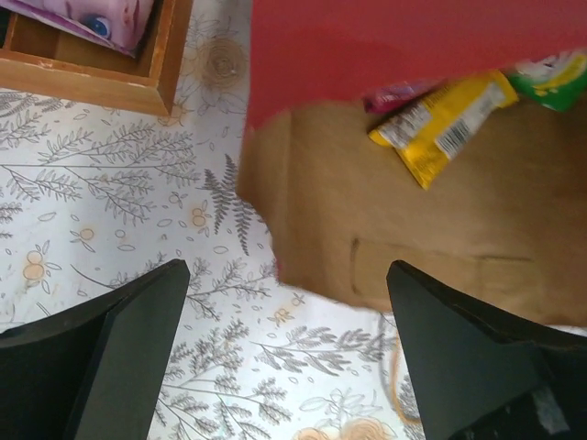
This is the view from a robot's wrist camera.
**Question:** The green packet at <553, 80> is the destination. Which way should the yellow packet at <428, 133> be pushed: left or right?
1) left 2) right
**Answer:** 2

**Question:** Would a 40 centimeters advance along the gripper axis move the fingertips beyond the level of the green packet at <553, 80>?
1) Yes 2) No
**Answer:** 1

**Question:** Is advancing the gripper 20 centimeters enough to take its fingertips past the yellow packet at <428, 133>?
1) No 2) Yes
**Answer:** 2

